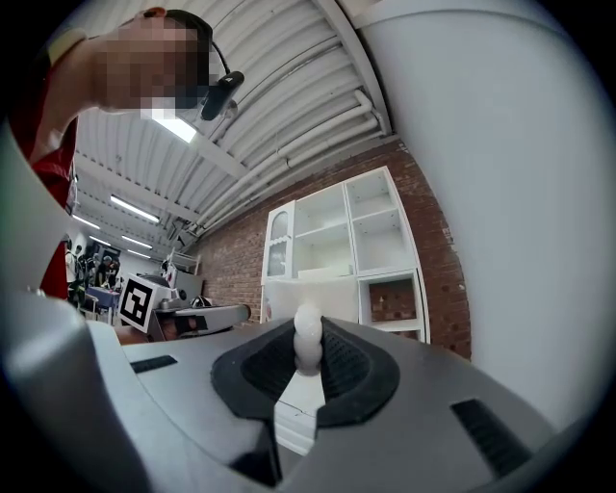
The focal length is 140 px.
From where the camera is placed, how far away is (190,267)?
123.25 inches

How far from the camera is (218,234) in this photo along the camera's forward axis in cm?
271.4

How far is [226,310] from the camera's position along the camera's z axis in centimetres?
18.2

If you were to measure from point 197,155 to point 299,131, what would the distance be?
5.012 feet

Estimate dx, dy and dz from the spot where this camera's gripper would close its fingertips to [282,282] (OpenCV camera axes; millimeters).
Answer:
(-17, -19, 23)

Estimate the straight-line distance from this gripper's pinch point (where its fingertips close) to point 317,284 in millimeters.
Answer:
28

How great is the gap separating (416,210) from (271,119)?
5.648 ft

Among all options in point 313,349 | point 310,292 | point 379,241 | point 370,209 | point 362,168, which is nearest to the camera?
point 313,349

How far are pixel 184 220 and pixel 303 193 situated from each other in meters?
3.555

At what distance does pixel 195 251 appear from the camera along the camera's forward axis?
132.55 inches

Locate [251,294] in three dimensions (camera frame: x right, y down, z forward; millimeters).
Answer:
(-661, 570, 1570)

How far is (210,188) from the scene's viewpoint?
2258 millimetres

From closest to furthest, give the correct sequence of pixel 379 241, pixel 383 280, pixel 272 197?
pixel 383 280 < pixel 379 241 < pixel 272 197

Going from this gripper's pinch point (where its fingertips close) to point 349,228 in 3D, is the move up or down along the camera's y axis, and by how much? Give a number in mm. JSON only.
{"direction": "up", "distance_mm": 146}

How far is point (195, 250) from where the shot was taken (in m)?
3.396

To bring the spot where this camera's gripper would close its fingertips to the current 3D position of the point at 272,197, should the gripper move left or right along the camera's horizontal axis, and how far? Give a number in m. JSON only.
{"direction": "left", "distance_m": 0.499}

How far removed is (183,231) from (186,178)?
167.8 cm

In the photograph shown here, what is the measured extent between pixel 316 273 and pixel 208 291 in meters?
2.425

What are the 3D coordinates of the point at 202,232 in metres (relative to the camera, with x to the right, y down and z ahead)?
(-2.425, -0.283, 2.882)

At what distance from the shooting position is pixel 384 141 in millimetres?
1227

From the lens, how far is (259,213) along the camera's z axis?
2.029m

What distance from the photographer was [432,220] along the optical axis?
2.678ft

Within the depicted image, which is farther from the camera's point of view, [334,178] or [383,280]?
[334,178]

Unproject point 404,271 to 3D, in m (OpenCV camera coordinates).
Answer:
(0.433, 0.118, 0.583)

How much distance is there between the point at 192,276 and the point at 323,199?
2756mm

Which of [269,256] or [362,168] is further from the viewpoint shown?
[362,168]

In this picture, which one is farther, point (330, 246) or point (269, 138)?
point (269, 138)
